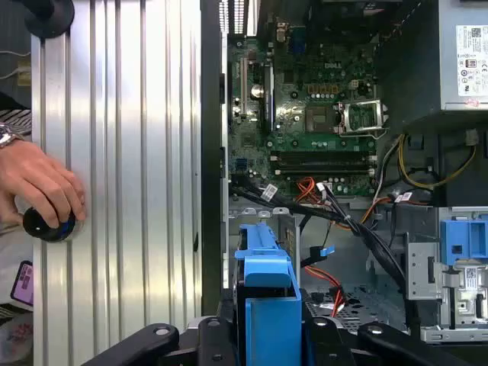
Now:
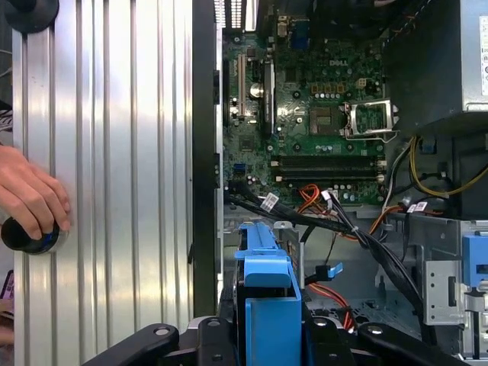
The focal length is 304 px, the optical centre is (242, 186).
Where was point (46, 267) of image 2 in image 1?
[62, 254]
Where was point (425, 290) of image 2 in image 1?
[408, 269]
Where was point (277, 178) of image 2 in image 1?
[276, 172]
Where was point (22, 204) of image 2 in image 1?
[42, 195]
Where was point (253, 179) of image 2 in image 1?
[254, 173]
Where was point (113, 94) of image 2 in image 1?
[124, 95]
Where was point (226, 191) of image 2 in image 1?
[230, 183]
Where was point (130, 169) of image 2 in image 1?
[140, 164]
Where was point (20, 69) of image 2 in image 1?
[39, 71]
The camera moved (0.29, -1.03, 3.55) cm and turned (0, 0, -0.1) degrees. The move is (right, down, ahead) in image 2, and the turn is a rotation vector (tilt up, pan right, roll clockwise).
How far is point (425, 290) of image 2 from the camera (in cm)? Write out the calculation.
Match in image 1: (408, 269)
Lens distortion: small
With the camera's turn undone = (408, 269) rotated by (0, 0, 0.1) degrees = (408, 269)
Shift in y = 269 − 290 = -21 px
Pixels from centre = 269 − 186 = 83 px
Depth = (focal length × move down − pixels from centre × move ahead) ÷ shift = (304 × (-1.03) − 83 × 3.55) ÷ (-21) = (-313.12 − 294.65) ÷ (-21) = -607.77 ÷ (-21) = 28.9 cm
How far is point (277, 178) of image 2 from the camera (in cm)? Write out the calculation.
Match in image 1: (276, 172)
Lens distortion: small
With the camera's turn undone = (276, 172) rotated by (0, 0, 0.1) degrees = (276, 172)
Shift in y = 172 − 178 = -6 px, too small to triangulate
Depth by eye ≈ 40.4 cm
